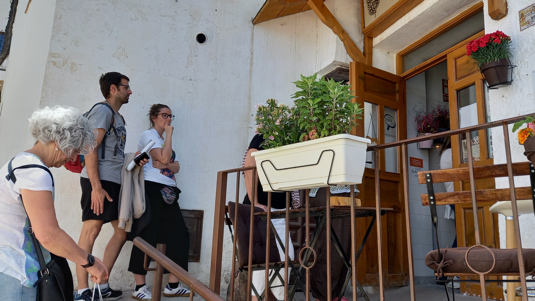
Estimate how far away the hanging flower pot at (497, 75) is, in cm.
330.1
